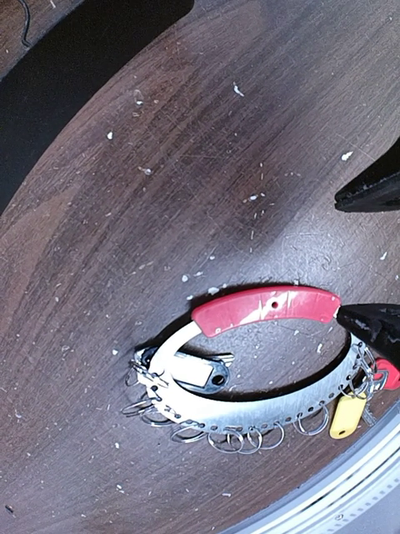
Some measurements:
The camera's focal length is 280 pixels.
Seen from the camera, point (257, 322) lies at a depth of 14.5 centimetres.
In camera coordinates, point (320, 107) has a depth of 12.8 centimetres.
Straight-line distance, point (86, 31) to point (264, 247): 12.0 centimetres.
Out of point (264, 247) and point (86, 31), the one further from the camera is point (264, 247).
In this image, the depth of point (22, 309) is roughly 13.1 centimetres.
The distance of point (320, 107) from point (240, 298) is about 11.2 centimetres.
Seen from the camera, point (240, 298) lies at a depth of 13.5 centimetres.
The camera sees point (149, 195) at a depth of 12.8 centimetres.
